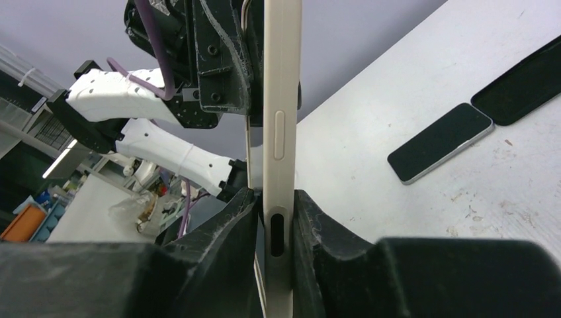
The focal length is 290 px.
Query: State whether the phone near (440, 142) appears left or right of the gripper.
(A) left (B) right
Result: B
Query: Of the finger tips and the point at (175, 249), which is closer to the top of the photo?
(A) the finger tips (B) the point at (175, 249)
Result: A
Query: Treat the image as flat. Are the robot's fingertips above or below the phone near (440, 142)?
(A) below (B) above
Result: A
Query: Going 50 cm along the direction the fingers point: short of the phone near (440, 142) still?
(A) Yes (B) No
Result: B
